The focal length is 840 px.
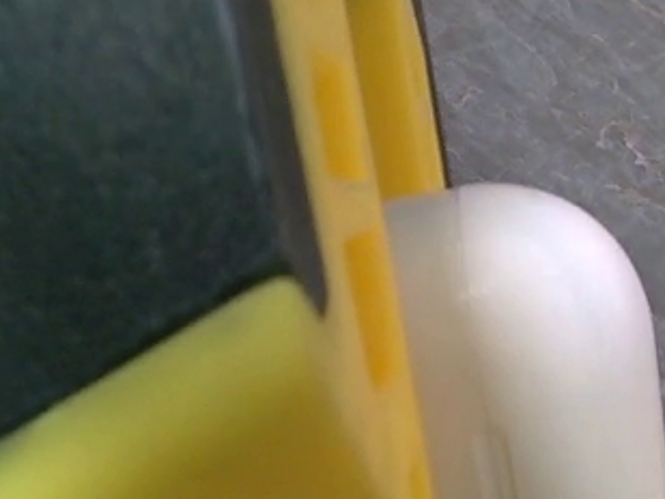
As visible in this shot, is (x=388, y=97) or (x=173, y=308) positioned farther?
(x=388, y=97)

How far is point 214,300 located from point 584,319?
30 mm

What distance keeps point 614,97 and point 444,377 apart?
48.7 cm

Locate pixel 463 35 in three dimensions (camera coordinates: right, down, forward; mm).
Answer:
(82, -133, 521)

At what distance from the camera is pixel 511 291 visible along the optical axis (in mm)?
64

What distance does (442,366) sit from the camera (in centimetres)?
6.4

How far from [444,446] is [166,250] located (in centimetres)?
2.8

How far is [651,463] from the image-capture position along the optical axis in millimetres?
67

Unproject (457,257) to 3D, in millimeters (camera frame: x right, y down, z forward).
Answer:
(10, 1, 66)

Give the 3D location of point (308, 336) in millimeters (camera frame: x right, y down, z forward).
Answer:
(-1, 5, 49)

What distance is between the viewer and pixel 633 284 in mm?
68

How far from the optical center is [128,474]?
52mm

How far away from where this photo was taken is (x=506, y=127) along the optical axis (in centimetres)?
47.8

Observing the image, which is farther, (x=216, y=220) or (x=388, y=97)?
(x=388, y=97)

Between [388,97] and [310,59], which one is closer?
[310,59]

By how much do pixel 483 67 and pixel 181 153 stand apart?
18.88 inches

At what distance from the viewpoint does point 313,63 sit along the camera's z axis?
0.058 metres

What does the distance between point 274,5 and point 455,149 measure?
1.372 ft

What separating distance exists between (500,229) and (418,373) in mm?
13

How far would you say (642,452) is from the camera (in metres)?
0.066

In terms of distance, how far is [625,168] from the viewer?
1.555 feet
